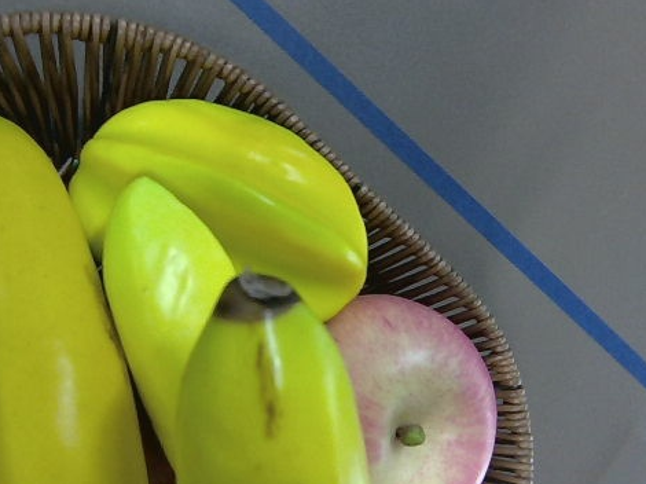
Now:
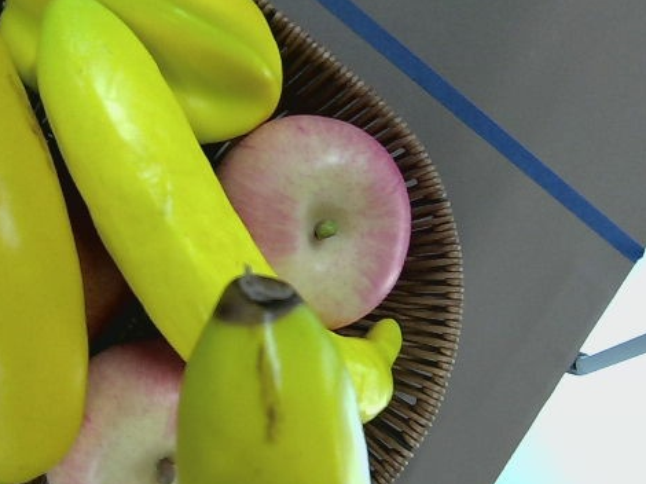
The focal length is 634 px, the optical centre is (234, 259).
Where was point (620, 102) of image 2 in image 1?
out of view
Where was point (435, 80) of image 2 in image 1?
[504, 237]
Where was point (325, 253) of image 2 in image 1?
[409, 461]
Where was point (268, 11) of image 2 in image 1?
[354, 185]
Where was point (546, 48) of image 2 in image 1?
[618, 208]
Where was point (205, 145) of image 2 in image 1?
hidden
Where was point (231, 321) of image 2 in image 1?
on the gripper
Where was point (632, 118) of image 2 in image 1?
out of view
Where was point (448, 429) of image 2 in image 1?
out of view
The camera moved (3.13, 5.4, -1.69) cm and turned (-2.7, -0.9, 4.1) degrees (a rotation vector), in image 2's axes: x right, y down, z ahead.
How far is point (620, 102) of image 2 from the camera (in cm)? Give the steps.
In image 1: out of view, so can't triangulate
Depth by eye ≈ 33.3 cm
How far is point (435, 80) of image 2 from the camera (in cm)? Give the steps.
In image 1: (504, 237)
Lens distortion: small
Corrected for the turn = (504, 237) rotated by (2.7, 0.9, -4.1) degrees = (513, 187)
Disparity in y = 187 - 80 = 107 px
Pixels from centre = 187 - 259 = -72 px
Depth = (focal length * move down - pixels from centre * move ahead) / disparity = (634 * 5.4 - (-72) * (-1.69)) / 107 = (3423.6 - 121.68) / 107 = 3301.92 / 107 = 30.9 cm
